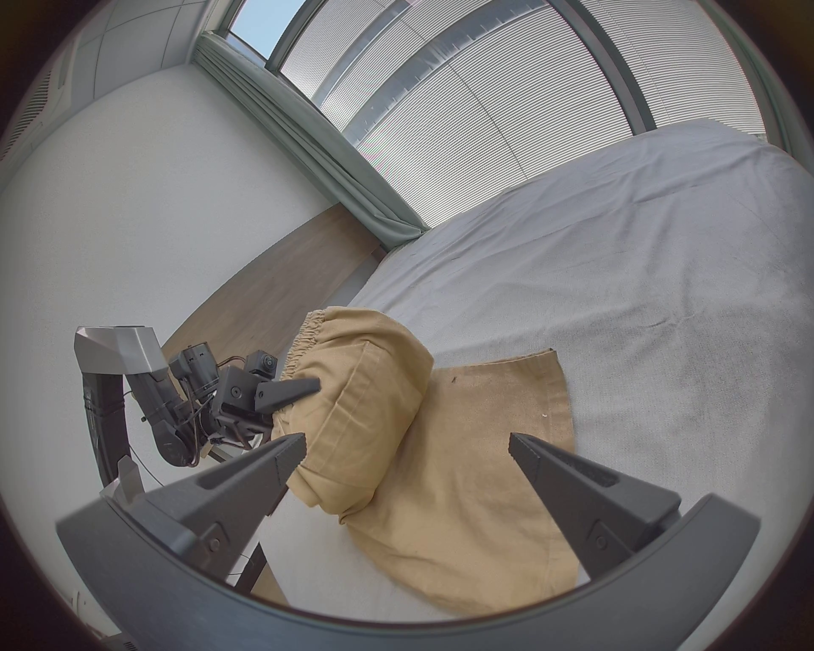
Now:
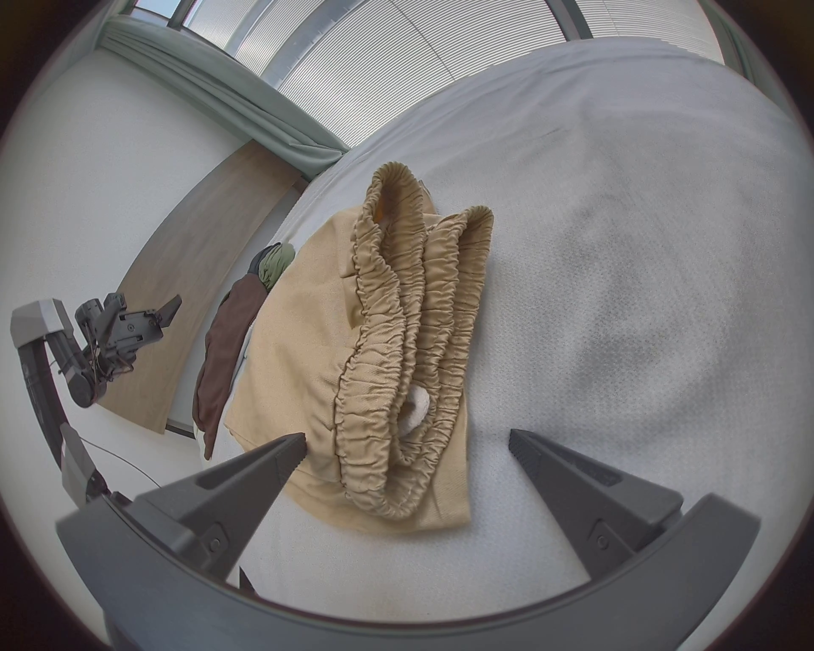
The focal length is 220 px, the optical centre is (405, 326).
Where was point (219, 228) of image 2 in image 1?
[302, 282]
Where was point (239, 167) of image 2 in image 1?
[326, 227]
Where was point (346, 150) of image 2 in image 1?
[426, 229]
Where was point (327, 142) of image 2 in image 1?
[409, 219]
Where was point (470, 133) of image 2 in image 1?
[584, 286]
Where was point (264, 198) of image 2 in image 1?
[345, 262]
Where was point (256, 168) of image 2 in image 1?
[341, 231]
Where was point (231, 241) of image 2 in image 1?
[310, 297]
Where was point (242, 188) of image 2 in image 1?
[327, 248]
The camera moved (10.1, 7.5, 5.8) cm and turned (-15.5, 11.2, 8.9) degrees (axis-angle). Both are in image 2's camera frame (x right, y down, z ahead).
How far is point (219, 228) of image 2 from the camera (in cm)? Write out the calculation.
In image 1: (302, 282)
Lens distortion: too large to triangulate
Depth by eye ≈ 76.4 cm
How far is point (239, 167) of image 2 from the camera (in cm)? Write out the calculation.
In image 1: (326, 227)
Lens distortion: too large to triangulate
Depth by eye ≈ 82.3 cm
